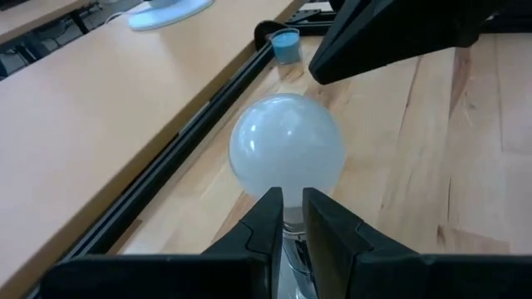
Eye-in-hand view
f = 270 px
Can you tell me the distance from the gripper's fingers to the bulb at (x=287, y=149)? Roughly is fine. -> 2cm.
